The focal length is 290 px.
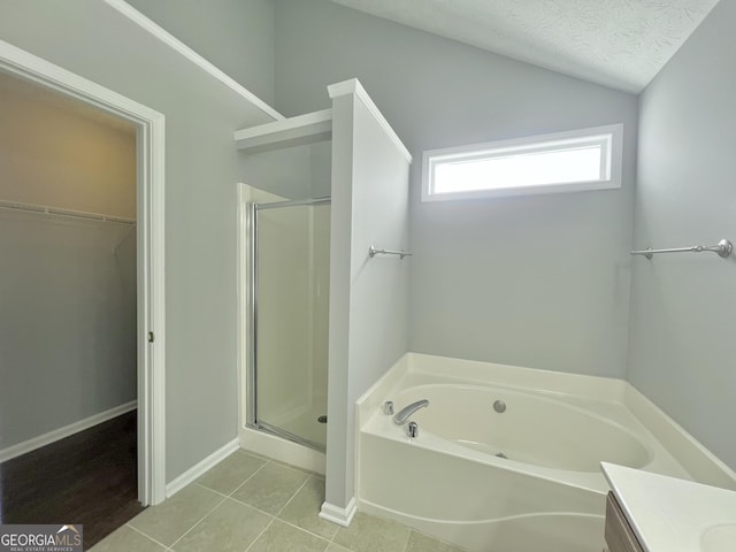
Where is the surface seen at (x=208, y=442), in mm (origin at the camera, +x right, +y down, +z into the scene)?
(-1005, 1048, 1831)

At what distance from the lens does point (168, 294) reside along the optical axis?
1.56 metres

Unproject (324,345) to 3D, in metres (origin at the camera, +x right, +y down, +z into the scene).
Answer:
(-0.34, 0.56, 2.32)

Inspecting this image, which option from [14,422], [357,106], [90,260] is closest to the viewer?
[357,106]

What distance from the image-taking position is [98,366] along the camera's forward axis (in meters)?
2.31

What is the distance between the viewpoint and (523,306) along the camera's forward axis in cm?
210

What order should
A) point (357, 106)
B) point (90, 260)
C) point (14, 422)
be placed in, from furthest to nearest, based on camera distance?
point (90, 260), point (14, 422), point (357, 106)

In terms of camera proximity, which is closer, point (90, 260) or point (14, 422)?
point (14, 422)

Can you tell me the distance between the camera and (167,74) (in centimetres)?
150

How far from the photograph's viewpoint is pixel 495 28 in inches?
67.4

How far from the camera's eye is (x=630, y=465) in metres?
1.53

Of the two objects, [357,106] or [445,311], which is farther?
[445,311]

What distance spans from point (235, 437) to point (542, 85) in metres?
3.23

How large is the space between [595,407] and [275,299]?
231 cm

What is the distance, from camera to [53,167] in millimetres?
2074

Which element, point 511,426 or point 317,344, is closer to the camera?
point 511,426

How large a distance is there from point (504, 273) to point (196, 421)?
7.42ft

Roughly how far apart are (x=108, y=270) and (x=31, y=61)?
178 centimetres

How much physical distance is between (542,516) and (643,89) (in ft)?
7.77

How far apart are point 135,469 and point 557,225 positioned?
315 centimetres

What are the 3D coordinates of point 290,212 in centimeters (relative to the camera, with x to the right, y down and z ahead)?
(-59, -48, 221)

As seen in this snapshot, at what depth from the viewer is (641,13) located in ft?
3.99

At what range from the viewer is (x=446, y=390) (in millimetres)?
2102
